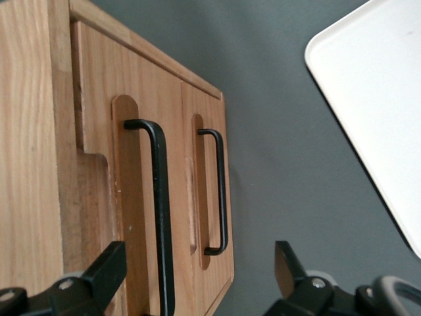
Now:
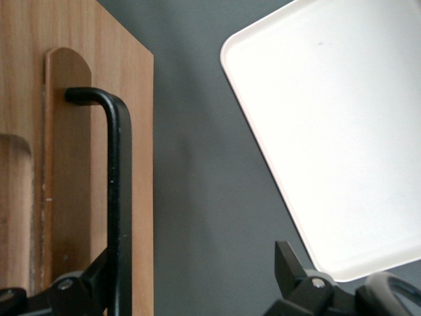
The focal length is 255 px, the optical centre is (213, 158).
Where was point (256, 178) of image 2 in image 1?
[346, 169]
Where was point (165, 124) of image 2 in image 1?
[252, 123]
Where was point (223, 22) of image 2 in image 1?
[304, 23]
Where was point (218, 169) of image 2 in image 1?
[307, 162]
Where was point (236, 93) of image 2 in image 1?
[322, 89]
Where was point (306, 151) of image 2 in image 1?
[399, 140]
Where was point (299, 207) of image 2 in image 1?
[394, 195]
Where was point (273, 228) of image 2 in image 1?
[366, 216]
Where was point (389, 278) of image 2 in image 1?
on the gripper
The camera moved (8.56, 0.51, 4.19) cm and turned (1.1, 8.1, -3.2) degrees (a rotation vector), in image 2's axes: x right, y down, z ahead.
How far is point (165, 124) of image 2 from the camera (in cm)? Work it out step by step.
Same point in image 1: (252, 123)
Lens distortion: small
Without the rotation = (252, 123) rotated by (-1.1, -8.1, 3.2) degrees = (217, 130)
Shift in x = 217 - 165 = 52 px
Pixels from centre = 217 - 213 = 4 px
Depth = (focal length * move right - pixels from centre * move ahead) / shift = (255 * 8.56 - 4 * 4.19) / 52 = (2182.8 - 16.76) / 52 = 2166.04 / 52 = 41.7 cm
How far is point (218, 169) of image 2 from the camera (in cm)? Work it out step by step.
Same point in image 1: (307, 162)
Lens distortion: small
Without the rotation = (307, 162) rotated by (-1.1, -8.1, 3.2) degrees = (267, 171)
Shift in x = 267 - 218 = 49 px
Pixels from centre = 267 - 213 = 54 px
Depth = (focal length * move right - pixels from centre * move ahead) / shift = (255 * 8.56 - 54 * 4.19) / 49 = (2182.8 - 226.26) / 49 = 1956.54 / 49 = 39.9 cm
